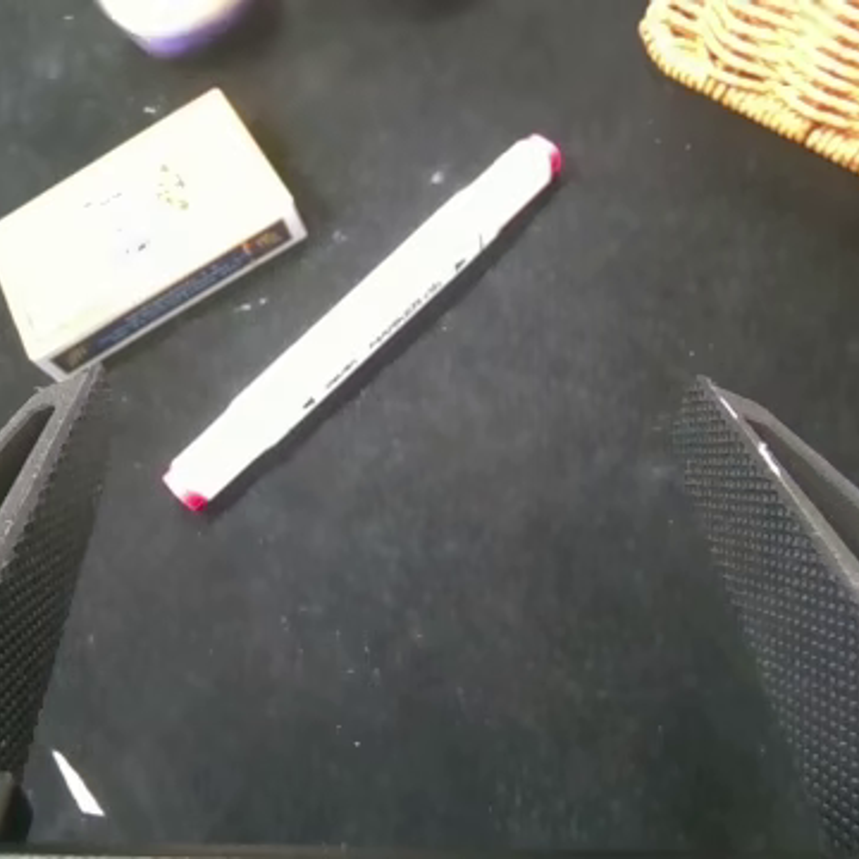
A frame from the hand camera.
grip width for the marker located at [397, 289]:
0.7 in
length estimate for the marker located at [397, 289]:
5.9 in
